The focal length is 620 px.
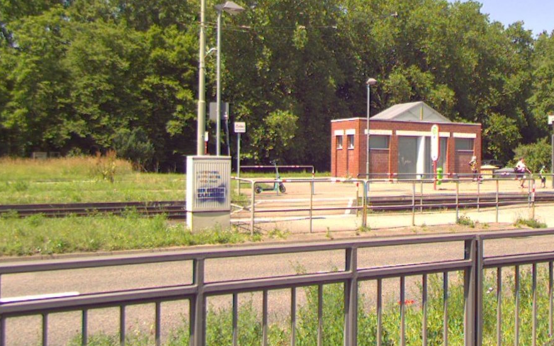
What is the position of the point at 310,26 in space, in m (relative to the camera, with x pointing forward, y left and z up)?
(62.96, -3.60, 14.41)

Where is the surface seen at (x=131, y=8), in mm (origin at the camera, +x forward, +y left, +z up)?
(59394, 13411, 14813)

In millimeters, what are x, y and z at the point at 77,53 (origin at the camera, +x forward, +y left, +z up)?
(49618, 15170, 8908)

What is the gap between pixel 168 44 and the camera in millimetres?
53739

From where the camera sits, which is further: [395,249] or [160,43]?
[160,43]

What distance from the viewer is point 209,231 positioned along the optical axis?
1128 centimetres

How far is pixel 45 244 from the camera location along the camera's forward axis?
10117 mm

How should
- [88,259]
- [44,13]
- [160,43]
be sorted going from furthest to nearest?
[44,13] > [160,43] > [88,259]

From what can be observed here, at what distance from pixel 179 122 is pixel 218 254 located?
1745 inches

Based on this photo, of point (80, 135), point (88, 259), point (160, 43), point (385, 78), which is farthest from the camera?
point (385, 78)

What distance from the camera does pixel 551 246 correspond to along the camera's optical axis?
34.4 feet

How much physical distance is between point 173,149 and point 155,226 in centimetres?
4411

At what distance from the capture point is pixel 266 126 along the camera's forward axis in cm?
5474

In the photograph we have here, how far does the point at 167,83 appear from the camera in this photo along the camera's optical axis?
5237 centimetres

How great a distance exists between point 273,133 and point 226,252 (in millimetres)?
45159

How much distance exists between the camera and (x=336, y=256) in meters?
9.63

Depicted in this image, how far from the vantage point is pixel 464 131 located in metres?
35.2

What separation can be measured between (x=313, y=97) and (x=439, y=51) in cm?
1895

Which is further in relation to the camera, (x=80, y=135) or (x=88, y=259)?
(x=80, y=135)

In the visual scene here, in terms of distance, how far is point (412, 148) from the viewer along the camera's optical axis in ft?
111

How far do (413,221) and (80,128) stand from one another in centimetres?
3890

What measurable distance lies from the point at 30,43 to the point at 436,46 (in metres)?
40.7
